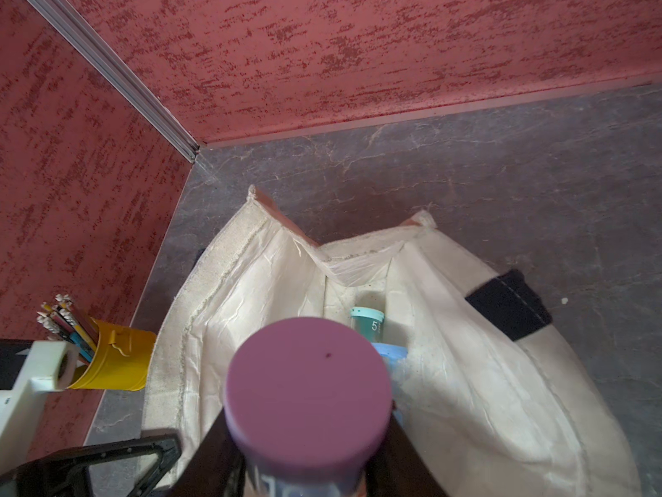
### distance camera the spot at 497,184
41.8 cm

### Is it the hourglass located at 308,387 or the spot at 537,331 that's farther from the camera?
The spot at 537,331

### What's the camera depth reading for the spot at 358,239?
18.7 cm

### If I'm looking through this camera, how far away is the spot at 25,189?
39.2 cm

### For this image, determine the depth of the spot at 274,19.
41.8 cm

### For this image, determine the depth of the spot at 82,282.
47.3 cm

### 97 cm: is the spot at 484,44 farther than that from the camera? (yes/no)
No

